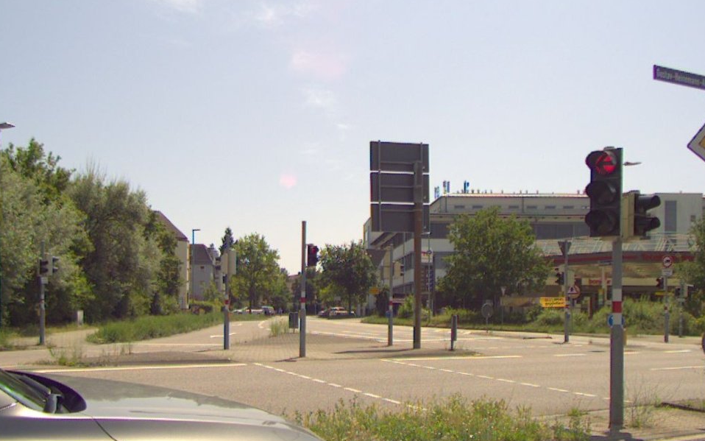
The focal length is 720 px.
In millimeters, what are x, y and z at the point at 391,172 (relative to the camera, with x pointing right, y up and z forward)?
(1249, 1517, 25356)

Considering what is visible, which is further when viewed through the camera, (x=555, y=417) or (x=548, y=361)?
(x=548, y=361)

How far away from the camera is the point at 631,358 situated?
66.8ft

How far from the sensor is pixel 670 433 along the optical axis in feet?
29.1

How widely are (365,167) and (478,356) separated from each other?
26.8ft

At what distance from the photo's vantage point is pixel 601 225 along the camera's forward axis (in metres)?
10.1

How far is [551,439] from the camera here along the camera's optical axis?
784 centimetres

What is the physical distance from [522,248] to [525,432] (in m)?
51.1

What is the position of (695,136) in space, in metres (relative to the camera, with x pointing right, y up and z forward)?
(5.13, 1.17, 12.00)

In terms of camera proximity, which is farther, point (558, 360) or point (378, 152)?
point (378, 152)

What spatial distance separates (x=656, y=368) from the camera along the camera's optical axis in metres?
17.4

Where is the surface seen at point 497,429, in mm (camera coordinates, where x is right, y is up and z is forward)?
(1499, -2110, 7674)

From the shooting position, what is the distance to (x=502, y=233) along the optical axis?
58998mm

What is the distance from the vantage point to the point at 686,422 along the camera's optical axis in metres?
9.76

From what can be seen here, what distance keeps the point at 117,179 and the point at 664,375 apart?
34655 millimetres

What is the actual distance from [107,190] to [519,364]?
32060 mm

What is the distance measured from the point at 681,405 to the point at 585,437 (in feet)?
11.8

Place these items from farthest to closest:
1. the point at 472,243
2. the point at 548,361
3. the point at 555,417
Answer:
the point at 472,243, the point at 548,361, the point at 555,417

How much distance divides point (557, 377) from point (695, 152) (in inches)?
196

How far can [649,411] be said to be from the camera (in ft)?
34.1

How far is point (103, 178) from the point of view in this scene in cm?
4247

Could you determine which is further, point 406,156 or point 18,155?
point 18,155

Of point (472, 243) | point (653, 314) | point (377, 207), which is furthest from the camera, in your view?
point (472, 243)
